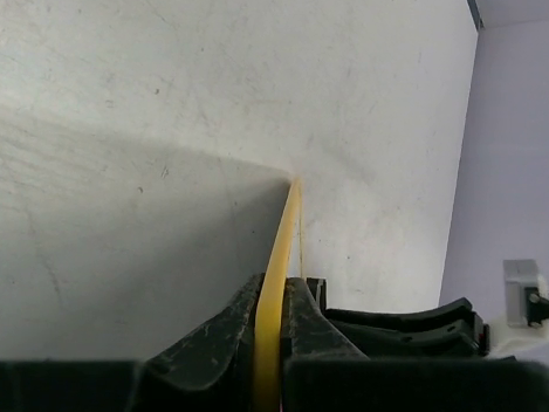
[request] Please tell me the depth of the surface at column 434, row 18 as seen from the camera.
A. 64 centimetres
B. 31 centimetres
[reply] A.
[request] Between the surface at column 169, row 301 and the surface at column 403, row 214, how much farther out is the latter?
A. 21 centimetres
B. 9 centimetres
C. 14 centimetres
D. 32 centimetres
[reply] D.
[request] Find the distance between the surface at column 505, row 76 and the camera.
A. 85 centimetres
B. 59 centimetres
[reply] A.
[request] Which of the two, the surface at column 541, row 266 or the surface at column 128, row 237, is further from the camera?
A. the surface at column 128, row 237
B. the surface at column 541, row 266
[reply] B.
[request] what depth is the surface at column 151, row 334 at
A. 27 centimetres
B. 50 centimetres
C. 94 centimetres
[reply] A.
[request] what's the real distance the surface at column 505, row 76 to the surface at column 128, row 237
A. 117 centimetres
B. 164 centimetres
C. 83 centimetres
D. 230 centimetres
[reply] C.
